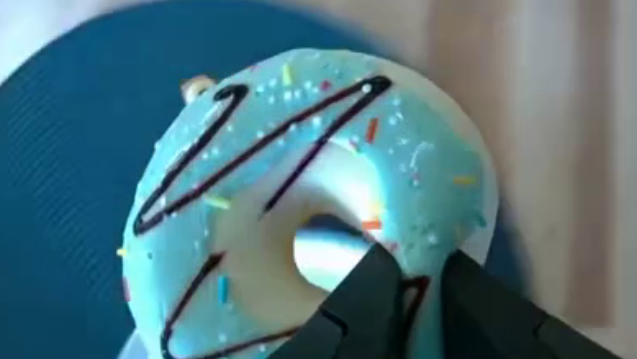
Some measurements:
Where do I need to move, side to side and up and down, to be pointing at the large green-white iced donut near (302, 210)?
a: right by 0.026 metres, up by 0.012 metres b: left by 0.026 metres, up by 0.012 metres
b
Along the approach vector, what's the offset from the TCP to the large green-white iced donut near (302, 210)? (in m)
0.006 metres
